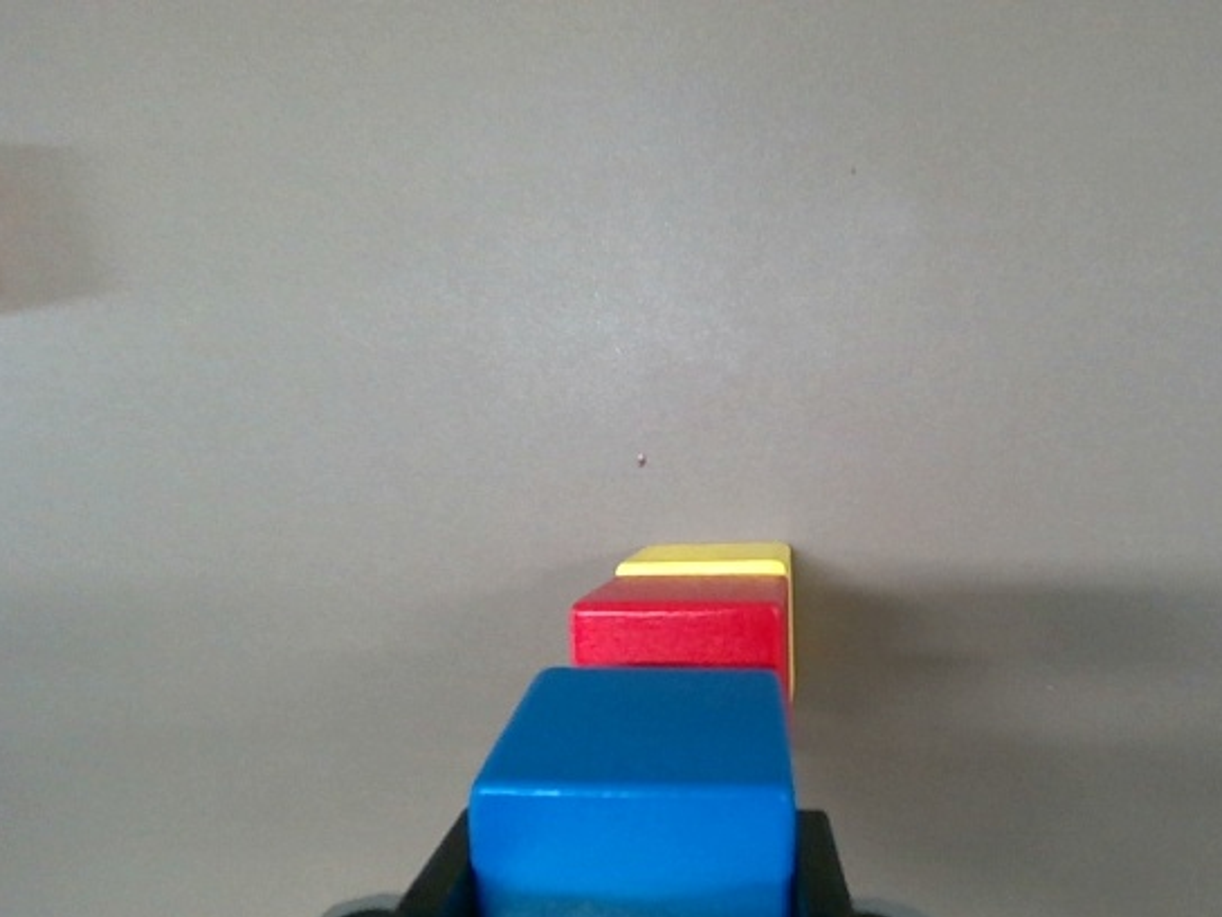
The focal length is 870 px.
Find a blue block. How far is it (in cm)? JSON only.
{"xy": [636, 864], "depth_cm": 13.1}
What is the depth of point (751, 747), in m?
0.143
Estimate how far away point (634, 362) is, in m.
0.286
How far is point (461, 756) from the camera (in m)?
0.308
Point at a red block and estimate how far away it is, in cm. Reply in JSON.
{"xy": [681, 628], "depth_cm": 19.2}
